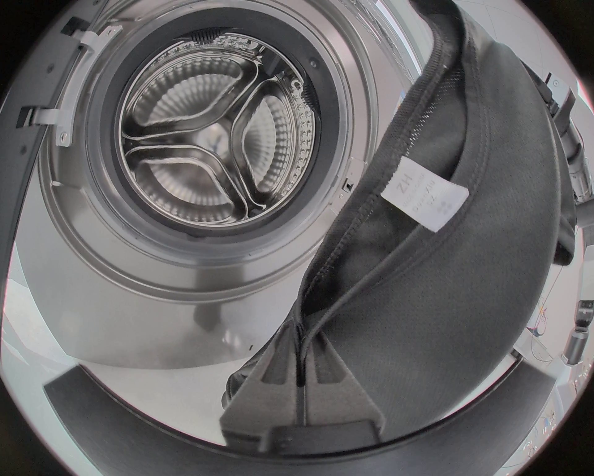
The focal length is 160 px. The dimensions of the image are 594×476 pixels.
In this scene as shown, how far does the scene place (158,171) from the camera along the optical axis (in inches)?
12.14

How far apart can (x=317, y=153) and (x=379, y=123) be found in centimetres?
12.6

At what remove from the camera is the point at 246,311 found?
26.1 centimetres

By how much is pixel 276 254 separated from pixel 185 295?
149 millimetres

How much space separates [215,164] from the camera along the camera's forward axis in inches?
14.60

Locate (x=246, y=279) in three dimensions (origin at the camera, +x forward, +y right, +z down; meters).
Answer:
(0.245, -0.080, 0.067)

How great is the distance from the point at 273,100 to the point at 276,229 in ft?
1.359

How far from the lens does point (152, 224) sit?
140mm

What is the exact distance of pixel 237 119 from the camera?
34.1 centimetres

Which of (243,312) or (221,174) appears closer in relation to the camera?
(243,312)

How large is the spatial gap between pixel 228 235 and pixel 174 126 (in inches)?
12.58

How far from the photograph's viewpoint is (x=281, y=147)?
460mm

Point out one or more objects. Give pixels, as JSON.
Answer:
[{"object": "white tag", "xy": [425, 201]}]

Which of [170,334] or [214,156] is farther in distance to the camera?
[214,156]

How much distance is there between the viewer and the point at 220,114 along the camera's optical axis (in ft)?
1.023

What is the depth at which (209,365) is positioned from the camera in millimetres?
271

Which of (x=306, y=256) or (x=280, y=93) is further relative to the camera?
(x=280, y=93)

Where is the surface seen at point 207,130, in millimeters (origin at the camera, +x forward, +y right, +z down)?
(318, -219, -265)
